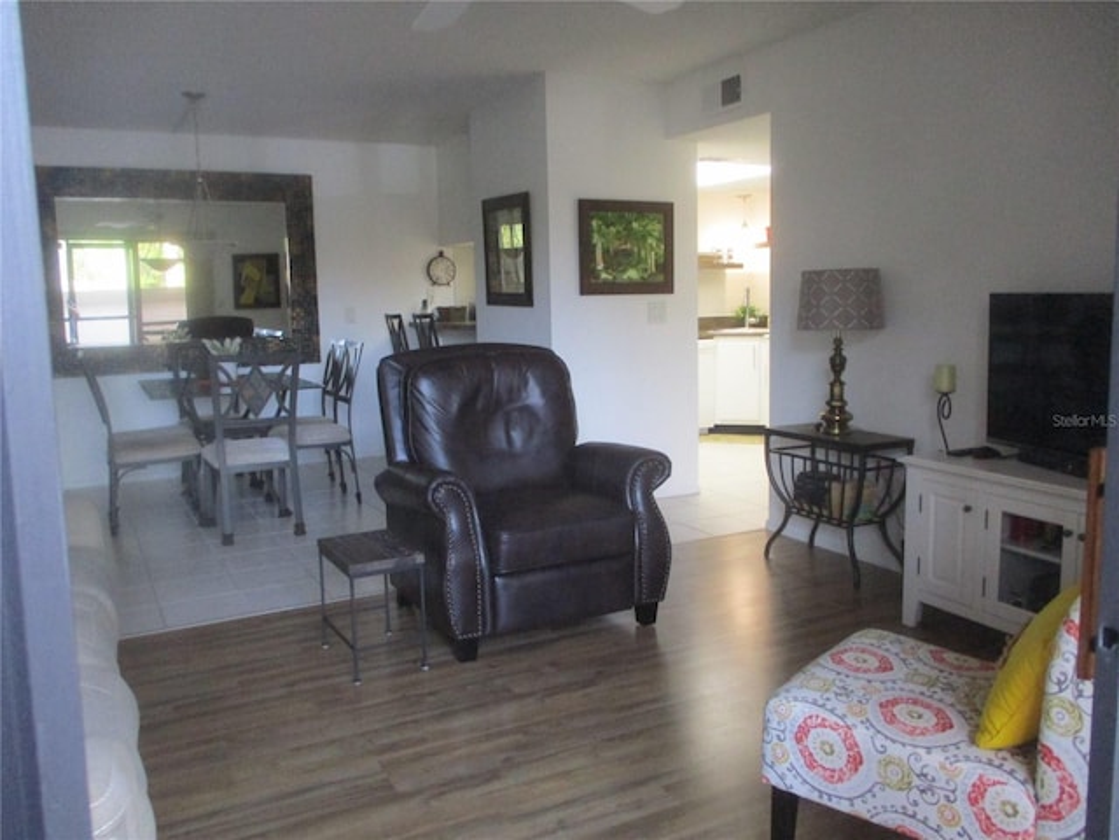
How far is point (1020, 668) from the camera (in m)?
1.812
